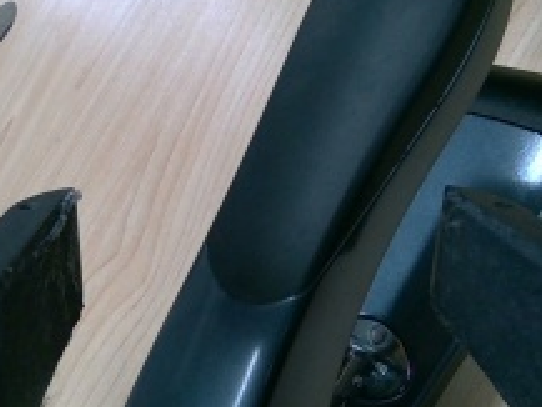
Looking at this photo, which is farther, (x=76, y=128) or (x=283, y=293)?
(x=76, y=128)

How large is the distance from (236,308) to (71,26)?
12.54 inches

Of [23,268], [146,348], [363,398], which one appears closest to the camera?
[23,268]

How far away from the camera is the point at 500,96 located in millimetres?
182

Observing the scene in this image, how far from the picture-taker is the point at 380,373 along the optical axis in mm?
165

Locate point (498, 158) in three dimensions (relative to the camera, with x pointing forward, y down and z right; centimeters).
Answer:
(17.4, -1.4, 6.8)

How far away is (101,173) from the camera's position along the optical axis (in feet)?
0.936

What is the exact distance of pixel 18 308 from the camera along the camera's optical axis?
72 millimetres

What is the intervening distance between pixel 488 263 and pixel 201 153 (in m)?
0.182

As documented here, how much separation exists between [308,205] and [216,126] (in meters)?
0.162

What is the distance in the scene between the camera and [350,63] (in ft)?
0.345

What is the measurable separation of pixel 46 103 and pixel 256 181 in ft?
0.911

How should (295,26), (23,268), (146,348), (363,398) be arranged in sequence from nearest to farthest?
(23,268) < (363,398) < (146,348) < (295,26)

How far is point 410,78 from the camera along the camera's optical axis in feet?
0.331

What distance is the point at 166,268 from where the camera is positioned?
0.786 ft

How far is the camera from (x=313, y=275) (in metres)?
0.101

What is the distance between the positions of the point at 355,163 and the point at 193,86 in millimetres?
189

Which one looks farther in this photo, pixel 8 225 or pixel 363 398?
pixel 363 398

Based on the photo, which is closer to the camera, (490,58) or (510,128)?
(490,58)

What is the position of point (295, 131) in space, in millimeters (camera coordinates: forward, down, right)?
(107, -14, 4)

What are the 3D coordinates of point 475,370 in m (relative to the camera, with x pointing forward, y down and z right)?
(0.169, 0.049, 0.059)

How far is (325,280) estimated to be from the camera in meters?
0.103
